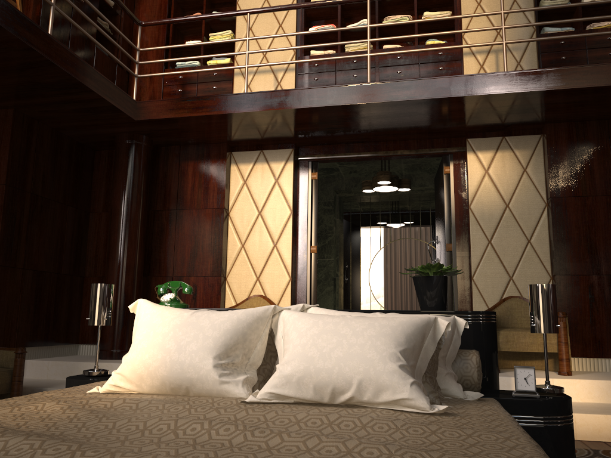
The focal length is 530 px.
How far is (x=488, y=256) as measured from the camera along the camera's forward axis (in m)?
4.25

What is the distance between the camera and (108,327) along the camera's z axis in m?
4.34

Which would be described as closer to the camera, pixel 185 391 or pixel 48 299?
pixel 185 391

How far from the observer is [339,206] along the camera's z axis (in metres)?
6.39

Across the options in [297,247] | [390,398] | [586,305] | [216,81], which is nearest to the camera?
[390,398]

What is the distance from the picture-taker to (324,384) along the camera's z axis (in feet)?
4.67

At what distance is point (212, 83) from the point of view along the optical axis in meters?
5.13

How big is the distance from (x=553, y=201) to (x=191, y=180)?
121 inches

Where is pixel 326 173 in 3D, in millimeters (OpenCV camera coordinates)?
(246, -641, 6150)

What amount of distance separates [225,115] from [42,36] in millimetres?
1383

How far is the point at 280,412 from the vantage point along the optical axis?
125 centimetres

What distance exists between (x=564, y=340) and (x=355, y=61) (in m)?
2.92

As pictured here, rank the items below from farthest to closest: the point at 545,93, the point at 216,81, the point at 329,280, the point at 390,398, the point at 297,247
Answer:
the point at 329,280 > the point at 216,81 > the point at 297,247 > the point at 545,93 > the point at 390,398

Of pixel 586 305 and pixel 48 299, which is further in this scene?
pixel 48 299

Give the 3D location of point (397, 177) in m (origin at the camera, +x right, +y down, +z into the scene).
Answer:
(0.93, -0.52, 5.36)

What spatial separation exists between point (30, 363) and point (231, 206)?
6.73 ft

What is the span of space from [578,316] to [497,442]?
3344mm

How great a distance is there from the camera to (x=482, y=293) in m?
4.21

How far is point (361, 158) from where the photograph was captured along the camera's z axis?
4.78 m

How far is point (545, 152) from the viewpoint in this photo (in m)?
4.28

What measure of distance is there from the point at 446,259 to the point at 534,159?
1.08m

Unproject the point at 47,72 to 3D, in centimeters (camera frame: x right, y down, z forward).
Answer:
(-170, -103, 349)

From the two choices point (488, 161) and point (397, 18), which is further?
point (397, 18)
